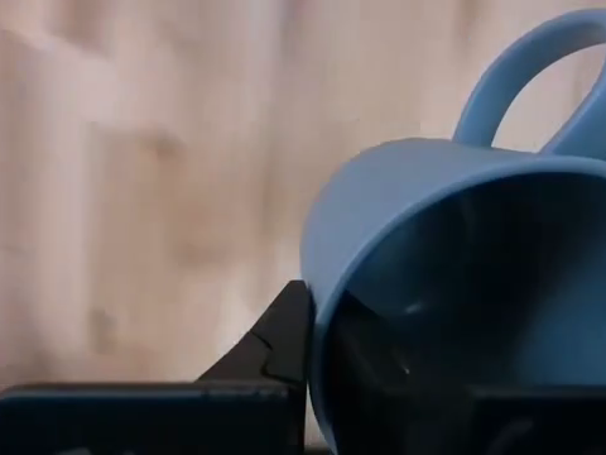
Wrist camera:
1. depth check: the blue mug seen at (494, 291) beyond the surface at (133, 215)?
no
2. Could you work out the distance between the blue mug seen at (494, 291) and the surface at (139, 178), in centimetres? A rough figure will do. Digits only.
17
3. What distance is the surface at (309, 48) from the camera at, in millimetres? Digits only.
217
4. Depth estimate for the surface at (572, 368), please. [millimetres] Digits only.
111
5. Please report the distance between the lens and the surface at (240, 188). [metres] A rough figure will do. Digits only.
0.22
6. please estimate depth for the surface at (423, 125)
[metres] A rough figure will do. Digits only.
0.23
